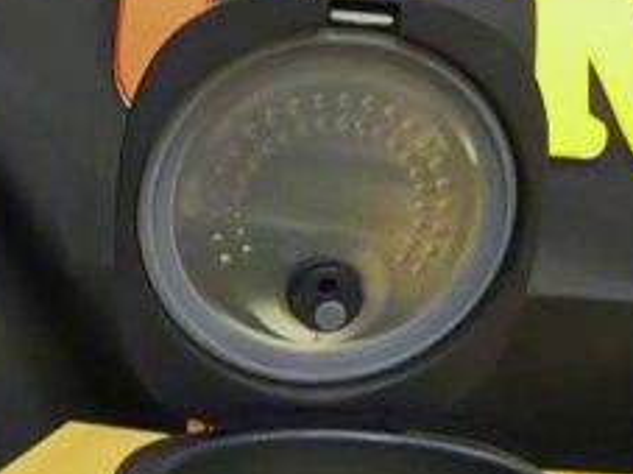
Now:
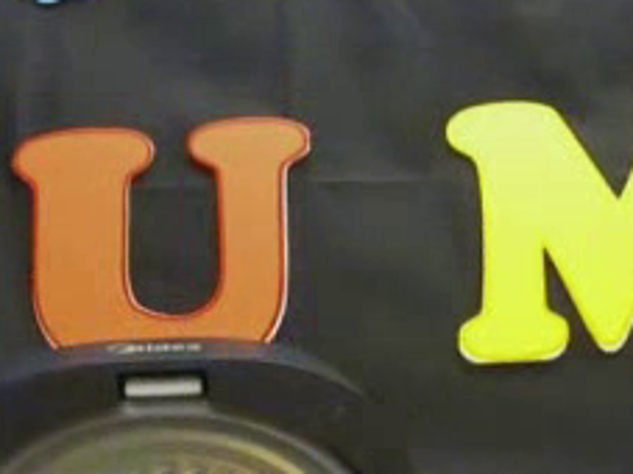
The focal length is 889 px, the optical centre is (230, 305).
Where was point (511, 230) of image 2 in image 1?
[561, 41]
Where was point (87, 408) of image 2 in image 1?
[285, 36]
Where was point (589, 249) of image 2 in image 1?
[629, 67]
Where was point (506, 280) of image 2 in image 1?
[554, 83]
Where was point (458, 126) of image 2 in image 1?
out of view
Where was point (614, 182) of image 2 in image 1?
out of view
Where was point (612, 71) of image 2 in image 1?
out of view
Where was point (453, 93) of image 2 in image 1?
out of view
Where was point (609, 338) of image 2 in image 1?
out of view
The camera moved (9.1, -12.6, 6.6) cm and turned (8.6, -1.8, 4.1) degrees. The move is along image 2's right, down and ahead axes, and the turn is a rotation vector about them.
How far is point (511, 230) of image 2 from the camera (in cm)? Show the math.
In image 1: (561, 41)
Lens distortion: too large to triangulate
Estimated depth: about 85.3 cm
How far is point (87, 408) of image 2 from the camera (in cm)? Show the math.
In image 1: (285, 36)
Lens distortion: too large to triangulate
Estimated depth: about 33.9 cm
